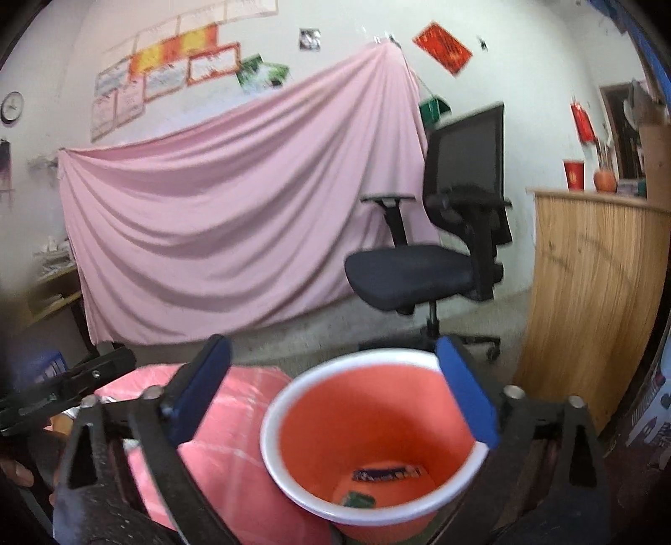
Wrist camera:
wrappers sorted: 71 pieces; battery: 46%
### Please report how much more distance separates the camera from the bucket seen at (x=269, y=432) than from pixel (x=201, y=371). Give it in cm.
The bucket seen at (x=269, y=432) sits 17.4 centimetres further back.

### How far into the scene is the dark blue wrapper seen at (x=386, y=474), counting from the camera? Give it in cm.
Close to 37.9 centimetres.

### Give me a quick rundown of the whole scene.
An orange tub with a white rim sits between the gripper's jaws, with a couple of small wrappers inside and pink fabric beside it. Behind it are a black office chair and a pink sheet hung across a white wall with papers stuck above it. A wood-grain counter with a red cup on top stands on the right.

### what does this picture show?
A gripper's view of an orange tub holding small wrappers, in a room with a black office chair and a pink sheet hung along the wall.

### Please tell me the depth of pixel (x=458, y=166) as seen from the camera. Give it in cm.
That's 76.6 centimetres.

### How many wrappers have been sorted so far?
71 pieces

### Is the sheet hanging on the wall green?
No, the hanging sheet is pink.

